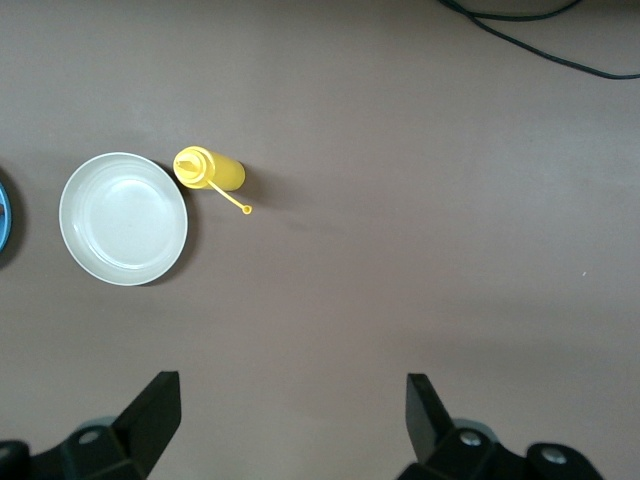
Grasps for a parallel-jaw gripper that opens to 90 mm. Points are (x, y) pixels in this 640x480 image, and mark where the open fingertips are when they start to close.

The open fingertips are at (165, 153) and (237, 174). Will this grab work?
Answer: Yes

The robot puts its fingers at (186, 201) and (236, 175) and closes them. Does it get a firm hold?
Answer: Yes

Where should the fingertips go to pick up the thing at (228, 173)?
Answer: [[198, 137], [217, 202]]

